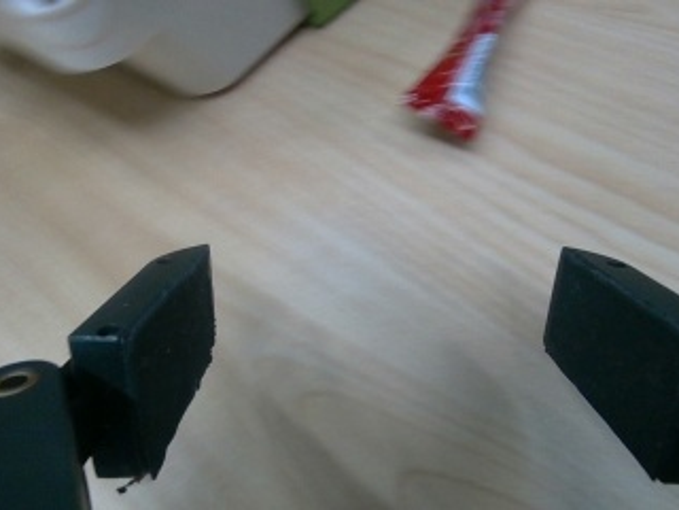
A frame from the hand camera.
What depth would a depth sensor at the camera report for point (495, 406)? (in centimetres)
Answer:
11.3 centimetres
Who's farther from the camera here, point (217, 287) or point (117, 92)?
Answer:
point (117, 92)
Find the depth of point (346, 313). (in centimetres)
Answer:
12.8 centimetres
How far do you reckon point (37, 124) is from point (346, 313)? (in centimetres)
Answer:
14.5 centimetres
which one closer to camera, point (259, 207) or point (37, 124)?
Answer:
point (259, 207)
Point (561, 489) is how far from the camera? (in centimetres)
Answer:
10.3 centimetres
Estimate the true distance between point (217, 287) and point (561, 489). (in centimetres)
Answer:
10.0 centimetres
